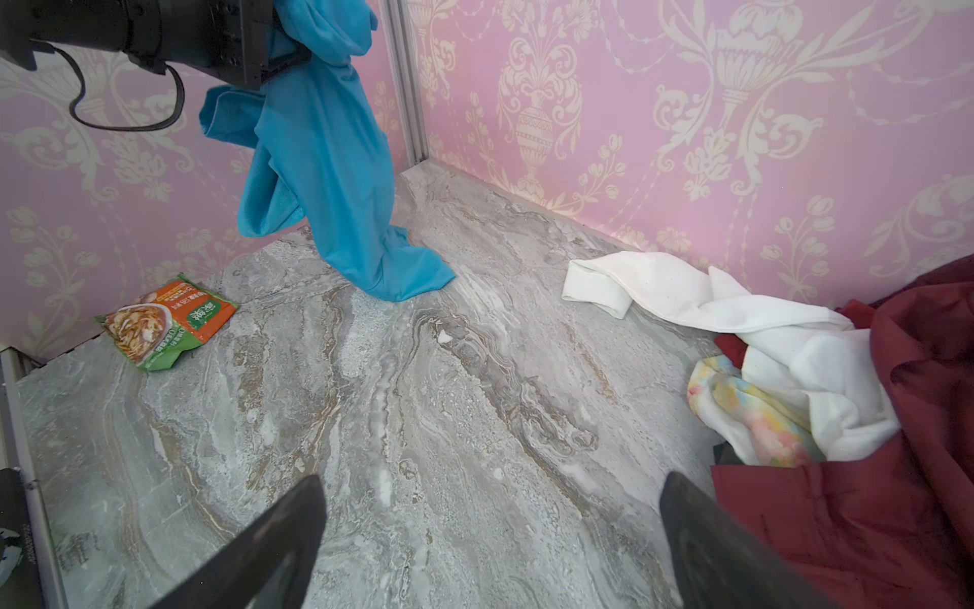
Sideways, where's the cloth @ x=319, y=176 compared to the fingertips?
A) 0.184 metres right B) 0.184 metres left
B
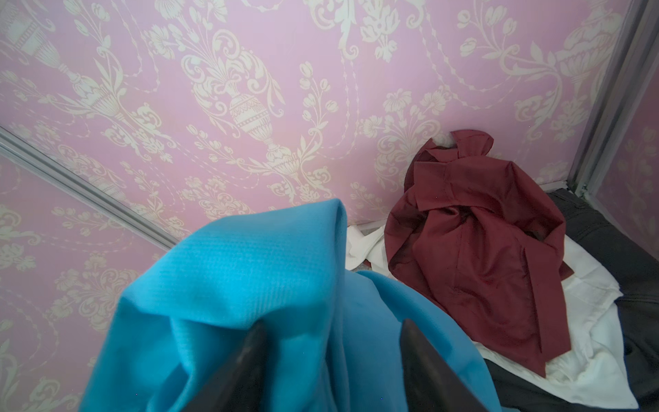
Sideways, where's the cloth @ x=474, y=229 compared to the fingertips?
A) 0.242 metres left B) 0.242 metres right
B
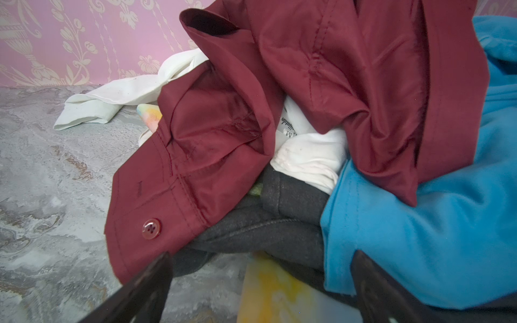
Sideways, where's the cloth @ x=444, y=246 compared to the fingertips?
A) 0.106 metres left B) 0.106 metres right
B
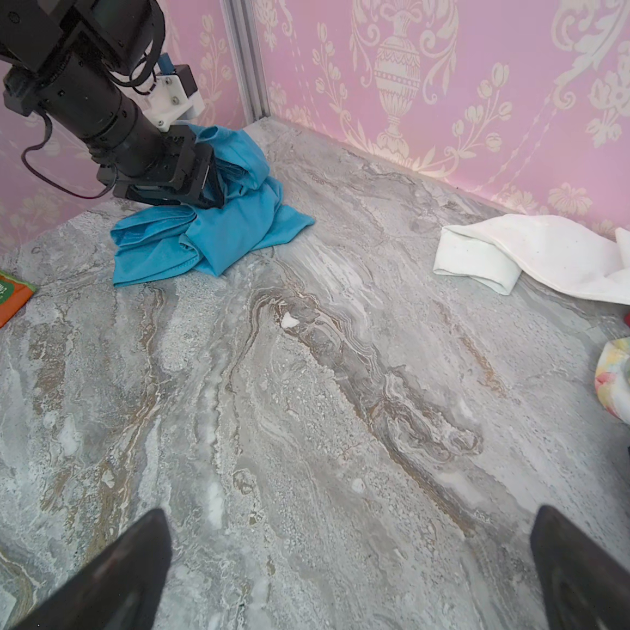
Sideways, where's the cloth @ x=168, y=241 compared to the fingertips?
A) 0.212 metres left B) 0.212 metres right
A
